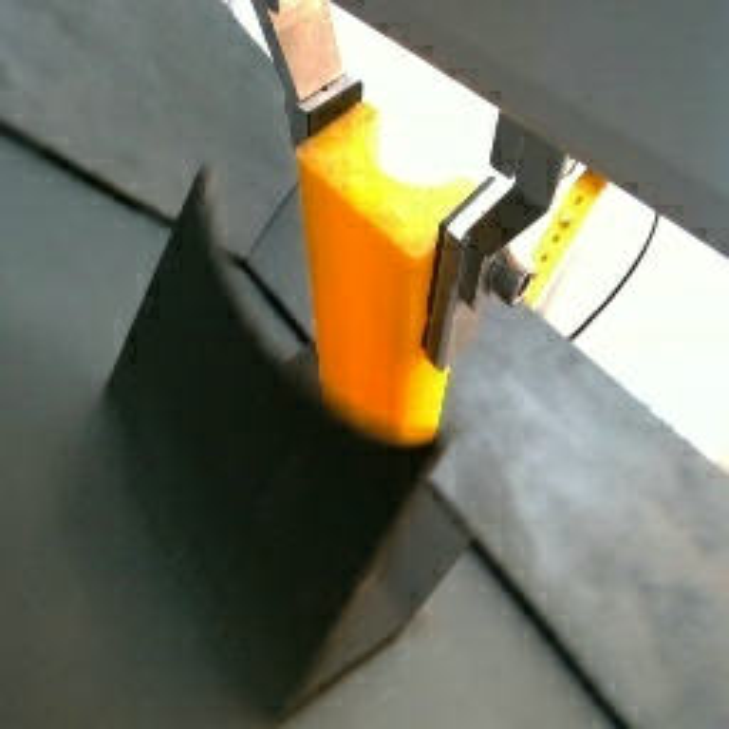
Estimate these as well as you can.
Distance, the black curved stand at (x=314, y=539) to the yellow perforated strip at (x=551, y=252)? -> about 18.6 in
